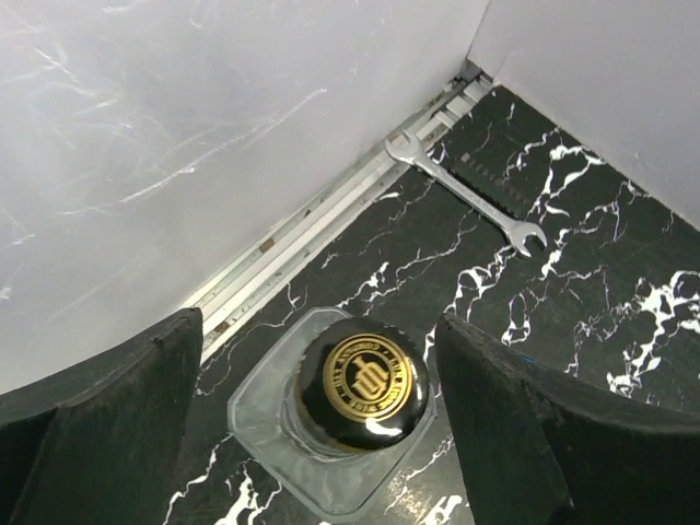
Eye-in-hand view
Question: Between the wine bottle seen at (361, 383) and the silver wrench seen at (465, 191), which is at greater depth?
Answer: The silver wrench

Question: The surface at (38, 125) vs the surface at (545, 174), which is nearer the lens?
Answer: The surface at (38, 125)

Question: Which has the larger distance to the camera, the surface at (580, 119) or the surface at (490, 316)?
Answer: The surface at (580, 119)

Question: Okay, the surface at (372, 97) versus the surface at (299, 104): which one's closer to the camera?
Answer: The surface at (299, 104)

